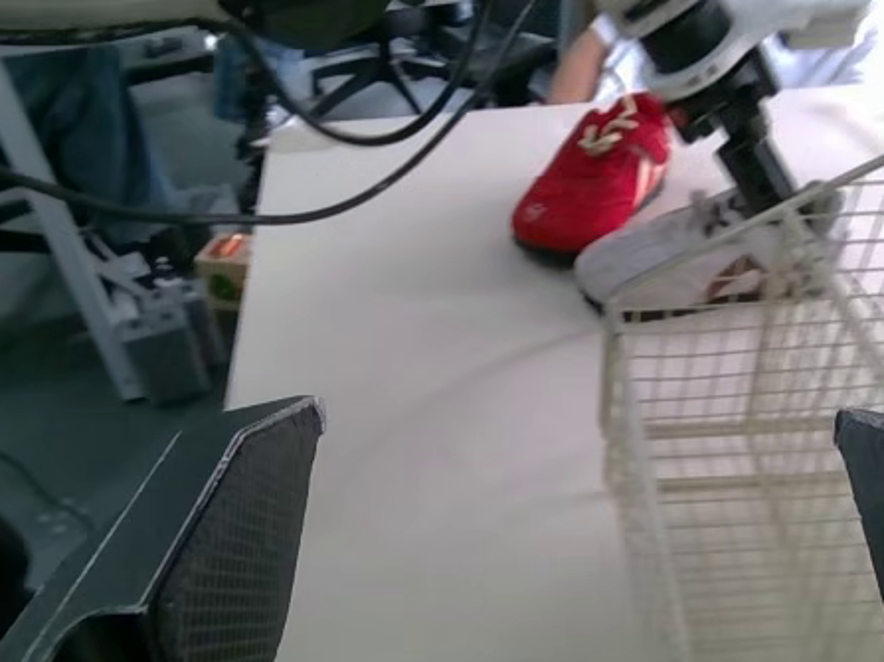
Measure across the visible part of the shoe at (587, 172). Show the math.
Real size ~ 6.9 cm
Edges: (558, 150), (638, 210)
Size in pixels = sqrt((638 - 558)**2 + (210 - 150)**2) = 100 px
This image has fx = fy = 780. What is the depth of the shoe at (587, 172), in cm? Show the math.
Depth = focal length * real size / size in pixels = 780 * 6.9 / 100 = 53.8 cm
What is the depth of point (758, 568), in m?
0.325
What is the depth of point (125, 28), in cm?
31.1
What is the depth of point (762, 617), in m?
0.307
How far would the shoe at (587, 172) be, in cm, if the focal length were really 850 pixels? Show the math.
Depth = focal length * real size / size in pixels = 850 * 6.9 / 100 = 58.6 cm
